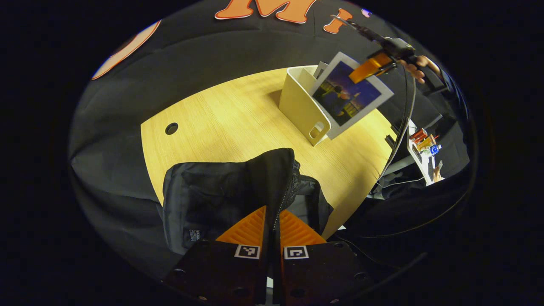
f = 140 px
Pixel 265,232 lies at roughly 9.1 cm from the camera.
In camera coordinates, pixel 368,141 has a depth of 53.1 cm.
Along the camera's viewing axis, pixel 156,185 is 32.5 cm out.
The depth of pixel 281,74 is 63.2 cm.
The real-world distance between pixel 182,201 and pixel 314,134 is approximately 45.0 cm.
